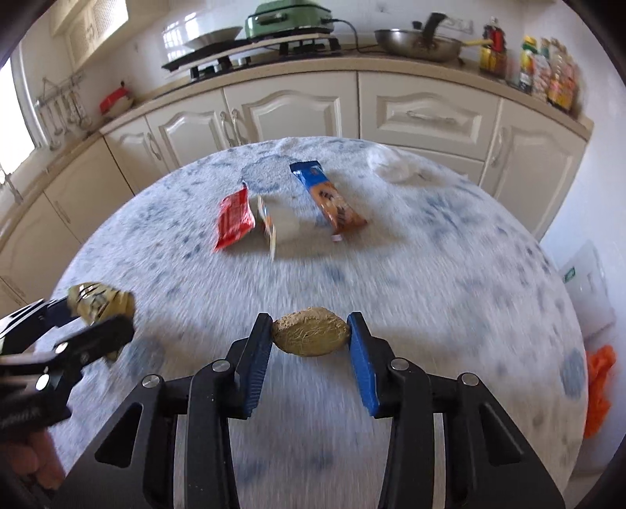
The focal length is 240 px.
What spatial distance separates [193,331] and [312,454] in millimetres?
106

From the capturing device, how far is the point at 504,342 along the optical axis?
107 mm

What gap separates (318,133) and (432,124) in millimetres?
333

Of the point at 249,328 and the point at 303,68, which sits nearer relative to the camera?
the point at 249,328

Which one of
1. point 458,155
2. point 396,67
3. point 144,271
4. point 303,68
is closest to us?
point 144,271

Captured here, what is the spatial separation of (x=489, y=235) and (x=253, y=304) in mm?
193

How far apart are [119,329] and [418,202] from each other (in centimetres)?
23.8

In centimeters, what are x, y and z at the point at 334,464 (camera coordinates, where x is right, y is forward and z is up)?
(1.3, 8.5, -10.1)

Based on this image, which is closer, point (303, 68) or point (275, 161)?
point (275, 161)

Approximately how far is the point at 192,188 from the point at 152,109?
0.77 metres

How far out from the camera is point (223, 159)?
0.29m

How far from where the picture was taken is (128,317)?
0.348 feet

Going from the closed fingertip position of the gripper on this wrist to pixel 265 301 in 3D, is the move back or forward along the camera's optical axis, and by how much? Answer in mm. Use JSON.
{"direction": "forward", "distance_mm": 22}

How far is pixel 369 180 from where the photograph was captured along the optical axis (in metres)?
0.22

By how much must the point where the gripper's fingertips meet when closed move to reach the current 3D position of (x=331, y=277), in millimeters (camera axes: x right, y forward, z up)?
(15, 28, 23)

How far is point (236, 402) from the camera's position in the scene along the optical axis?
0.210 feet

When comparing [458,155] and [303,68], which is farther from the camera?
[458,155]

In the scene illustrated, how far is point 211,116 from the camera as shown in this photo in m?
0.66

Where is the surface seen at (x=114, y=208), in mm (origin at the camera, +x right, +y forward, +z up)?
(-1041, 982, 263)

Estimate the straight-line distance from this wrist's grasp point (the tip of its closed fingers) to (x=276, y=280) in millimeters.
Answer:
43

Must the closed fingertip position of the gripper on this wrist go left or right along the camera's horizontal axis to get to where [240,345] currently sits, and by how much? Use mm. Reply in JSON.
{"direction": "left", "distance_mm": 28}

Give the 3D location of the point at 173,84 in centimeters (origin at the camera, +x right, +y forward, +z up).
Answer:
(-83.4, 105.0, 108.3)

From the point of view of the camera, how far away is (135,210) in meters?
0.26

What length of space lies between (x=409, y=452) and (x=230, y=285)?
0.484 feet

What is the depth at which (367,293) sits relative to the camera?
0.479 feet

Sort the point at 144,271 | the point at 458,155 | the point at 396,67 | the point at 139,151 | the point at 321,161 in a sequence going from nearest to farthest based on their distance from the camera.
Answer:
the point at 144,271, the point at 321,161, the point at 396,67, the point at 458,155, the point at 139,151

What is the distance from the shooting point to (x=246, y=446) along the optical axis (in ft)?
0.31
